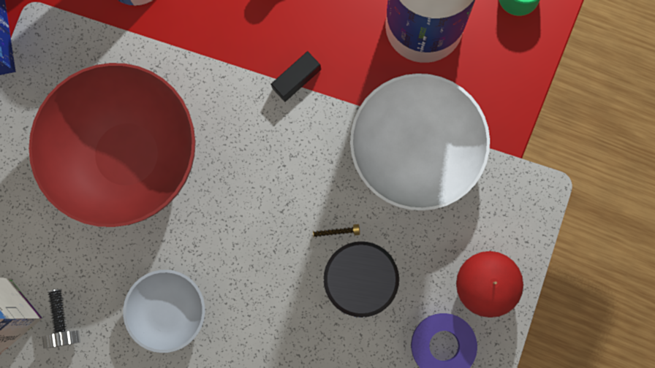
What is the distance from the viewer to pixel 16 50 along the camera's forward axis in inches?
40.96

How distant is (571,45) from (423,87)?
3.132ft

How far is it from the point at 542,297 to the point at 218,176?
96.4cm

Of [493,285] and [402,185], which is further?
[402,185]

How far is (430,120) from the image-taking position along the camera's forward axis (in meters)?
1.009

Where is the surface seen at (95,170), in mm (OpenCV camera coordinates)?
(-258, -15, 1013)

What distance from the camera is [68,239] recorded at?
100.7 centimetres

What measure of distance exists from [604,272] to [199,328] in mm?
1058

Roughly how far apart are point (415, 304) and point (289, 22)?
34.8 centimetres

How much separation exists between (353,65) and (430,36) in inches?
4.97

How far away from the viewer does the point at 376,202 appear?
1.002m

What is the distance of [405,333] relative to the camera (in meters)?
0.981

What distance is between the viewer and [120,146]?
101.6cm

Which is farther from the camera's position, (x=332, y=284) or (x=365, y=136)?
(x=365, y=136)

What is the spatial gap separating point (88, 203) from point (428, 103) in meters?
0.386

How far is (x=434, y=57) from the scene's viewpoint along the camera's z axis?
100.7 cm

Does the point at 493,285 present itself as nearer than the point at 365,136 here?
Yes

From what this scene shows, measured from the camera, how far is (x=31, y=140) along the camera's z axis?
3.139 ft

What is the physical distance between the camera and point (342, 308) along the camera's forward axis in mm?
879

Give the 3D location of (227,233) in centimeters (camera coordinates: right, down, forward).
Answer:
(-11.0, 5.4, 100.3)

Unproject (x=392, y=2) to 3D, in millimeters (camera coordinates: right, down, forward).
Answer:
(65, -182, 911)
